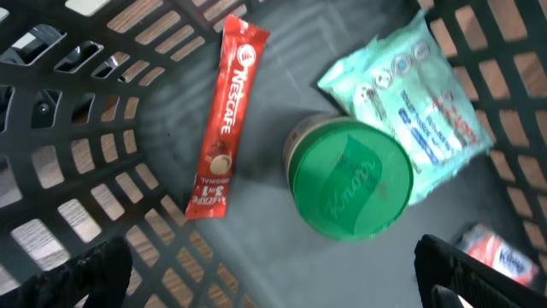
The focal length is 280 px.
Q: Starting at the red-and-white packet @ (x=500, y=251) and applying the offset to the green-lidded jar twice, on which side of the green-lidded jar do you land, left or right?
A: left
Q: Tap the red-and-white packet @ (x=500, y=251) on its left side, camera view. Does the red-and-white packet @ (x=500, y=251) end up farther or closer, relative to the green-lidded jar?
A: farther
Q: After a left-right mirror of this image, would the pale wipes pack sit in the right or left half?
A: left
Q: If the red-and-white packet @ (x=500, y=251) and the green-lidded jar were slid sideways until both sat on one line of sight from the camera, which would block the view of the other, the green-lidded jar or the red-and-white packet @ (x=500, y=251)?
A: the green-lidded jar
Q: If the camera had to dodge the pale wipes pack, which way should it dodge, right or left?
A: left
